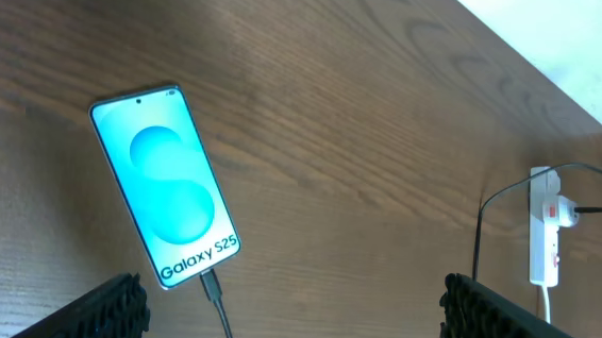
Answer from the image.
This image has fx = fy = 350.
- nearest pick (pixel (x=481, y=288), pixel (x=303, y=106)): pixel (x=481, y=288)
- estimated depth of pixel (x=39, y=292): 220 millimetres
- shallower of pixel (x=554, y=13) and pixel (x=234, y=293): pixel (x=234, y=293)
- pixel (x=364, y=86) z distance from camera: 409 millimetres
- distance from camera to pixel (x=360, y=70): 407 millimetres
